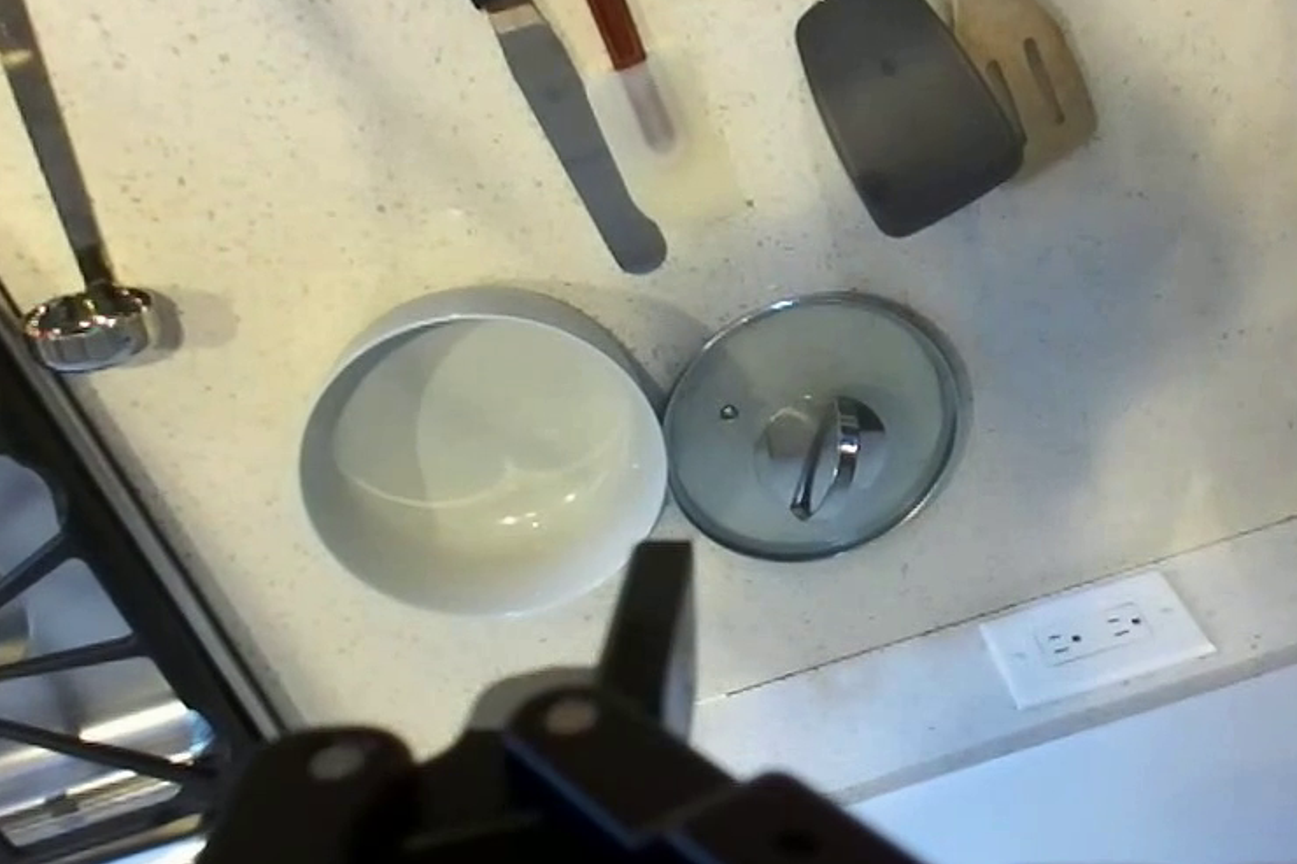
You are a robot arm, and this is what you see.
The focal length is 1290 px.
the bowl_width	17.9 centimeters
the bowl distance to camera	67.5 centimeters
